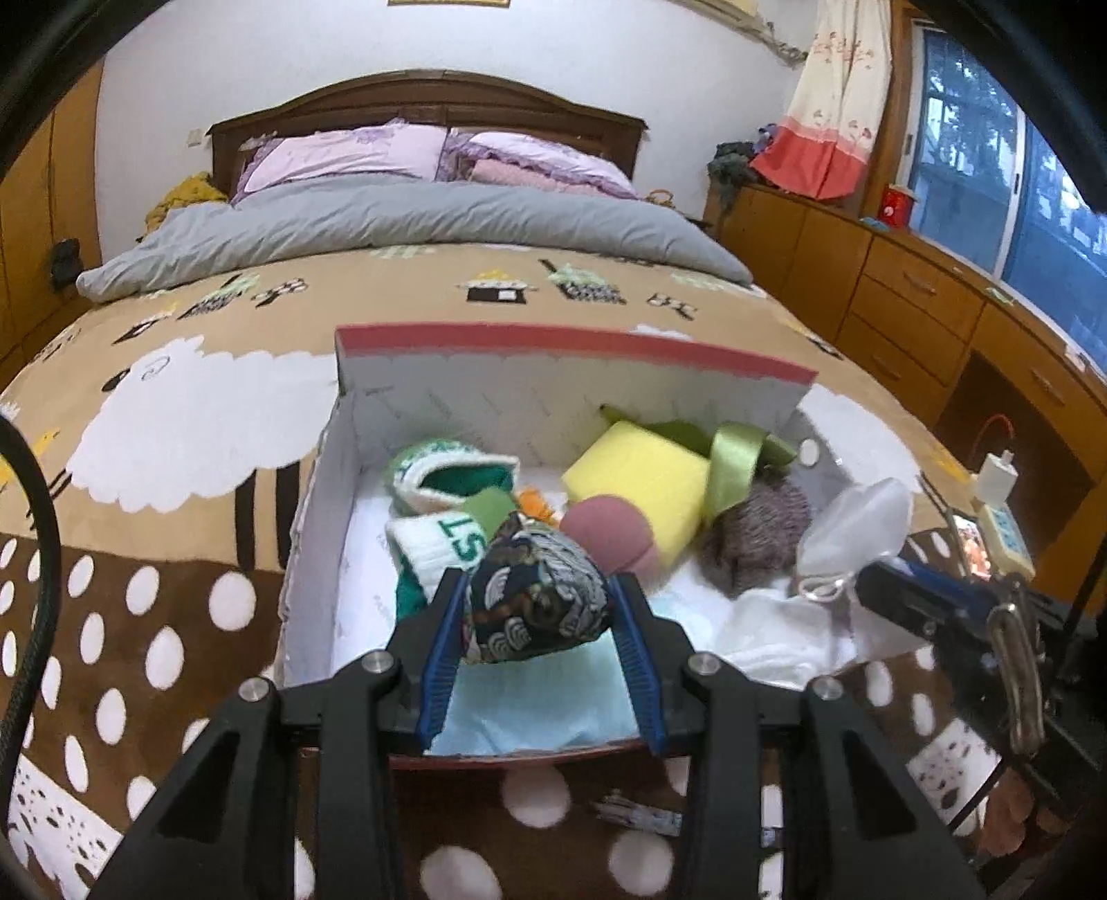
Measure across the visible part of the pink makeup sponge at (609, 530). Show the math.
Physical size ≈ 3.9 cm
Opposite edges: (581, 501), (649, 570)
Size in pixels = √((649 − 581)² + (570 − 501)²) = 97 px
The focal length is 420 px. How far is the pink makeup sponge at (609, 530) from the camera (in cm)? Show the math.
Depth = focal length × physical size / size in pixels = 420 × 3.9 / 97 = 16.9 cm
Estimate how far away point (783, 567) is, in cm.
18.7
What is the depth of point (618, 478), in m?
0.206
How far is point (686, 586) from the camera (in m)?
0.199
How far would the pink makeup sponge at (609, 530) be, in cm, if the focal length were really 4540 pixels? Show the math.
Depth = focal length × physical size / size in pixels = 4540 × 3.9 / 97 = 182.5 cm
